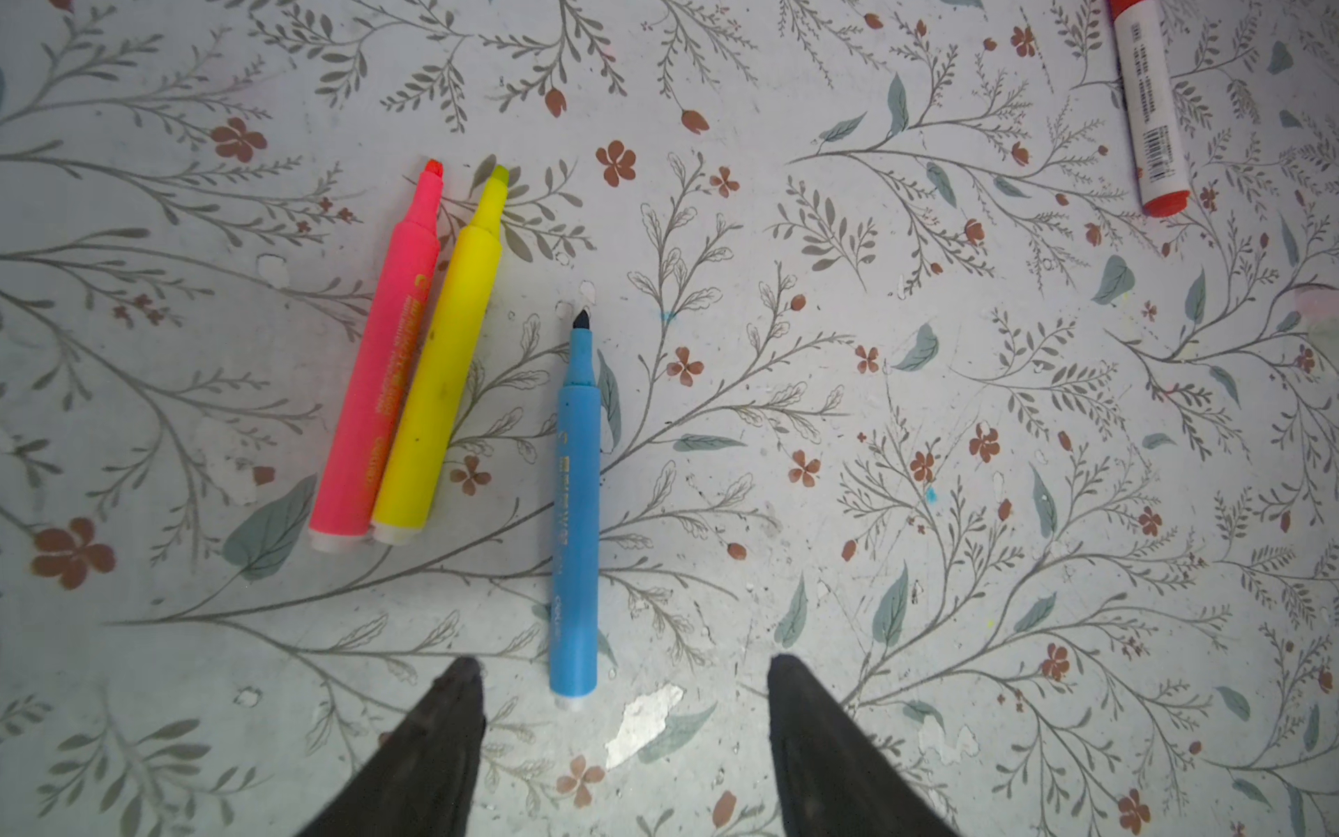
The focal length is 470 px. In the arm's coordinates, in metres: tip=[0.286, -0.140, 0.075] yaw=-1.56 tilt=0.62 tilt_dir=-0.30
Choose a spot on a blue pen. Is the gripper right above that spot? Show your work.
Blue pen: pixel (574, 614)
Spot straight below the gripper: (586, 605)
Offset right in the image ≈ -0.004 m
Offset up in the image ≈ -0.002 m
Image right, in the arm's axes = (cos(yaw), sin(yaw)) = (cos(-1.56), sin(-1.56)) = (0.011, -1.000)
Image up, in the arm's axes = (-sin(yaw), cos(yaw)) = (1.000, 0.011)
Move = offset right * image right + offset up * image up = -0.004 * (0.011, -1.000) + (-0.002) * (1.000, 0.011) = (-0.002, 0.004) m
New position = tip + move = (0.286, -0.140) + (-0.002, 0.004) = (0.284, -0.136) m
Distance to move = sqrt((-0.002)^2 + 0.004^2) = 0.004 m
Lined up (within 0.02 m)? 0.004 < 0.02, so yes
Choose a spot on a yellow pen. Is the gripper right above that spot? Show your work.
Yellow pen: pixel (420, 446)
Spot straight below the gripper: (586, 605)
Offset right in the image ≈ -0.052 m
Offset up in the image ≈ 0.049 m
Image right, in the arm's axes = (cos(yaw), sin(yaw)) = (cos(-1.56), sin(-1.56)) = (0.011, -1.000)
Image up, in the arm's axes = (-sin(yaw), cos(yaw)) = (1.000, 0.011)
Move = offset right * image right + offset up * image up = -0.052 * (0.011, -1.000) + 0.049 * (1.000, 0.011) = (0.048, 0.053) m
New position = tip + move = (0.286, -0.140) + (0.048, 0.053) = (0.334, -0.087) m
Distance to move = sqrt(0.048^2 + 0.053^2) = 0.072 m
Lined up (within 0.02 m)? 0.072 >= 0.02, so no
